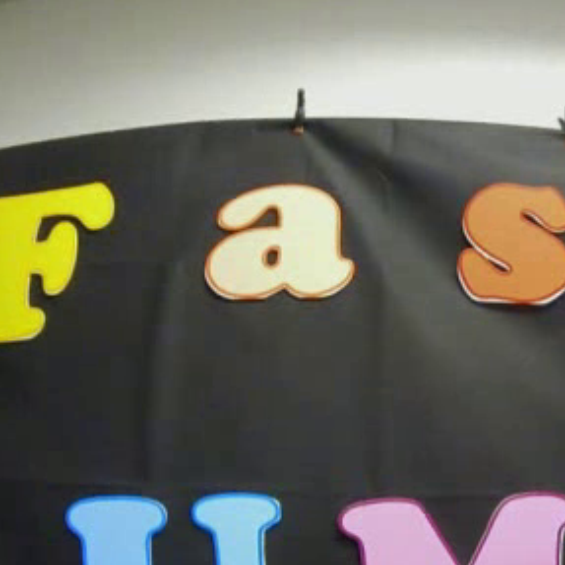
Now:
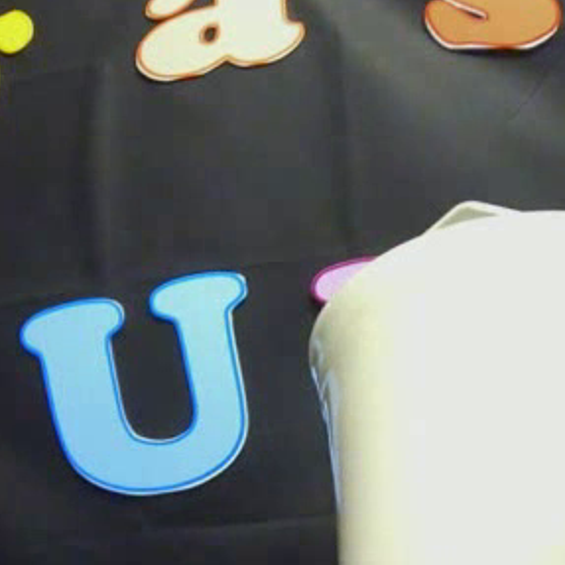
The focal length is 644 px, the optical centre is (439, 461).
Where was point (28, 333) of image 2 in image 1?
[74, 514]
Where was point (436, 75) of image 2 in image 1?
[462, 327]
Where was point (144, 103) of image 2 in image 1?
[208, 316]
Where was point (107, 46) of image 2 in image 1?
[179, 248]
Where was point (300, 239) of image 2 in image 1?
[333, 475]
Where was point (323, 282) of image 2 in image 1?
[349, 517]
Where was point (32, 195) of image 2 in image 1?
[95, 383]
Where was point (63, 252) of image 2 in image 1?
[118, 446]
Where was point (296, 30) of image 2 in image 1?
[347, 267]
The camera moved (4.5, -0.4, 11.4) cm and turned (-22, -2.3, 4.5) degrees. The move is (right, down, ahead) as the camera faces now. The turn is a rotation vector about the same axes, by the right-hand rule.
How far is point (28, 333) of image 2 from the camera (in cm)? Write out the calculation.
In image 1: (74, 514)
Lens distortion: too large to triangulate
Depth ≈ 73.1 cm
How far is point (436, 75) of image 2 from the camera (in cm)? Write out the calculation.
In image 1: (462, 327)
Lens distortion: too large to triangulate
Depth ≈ 70.3 cm
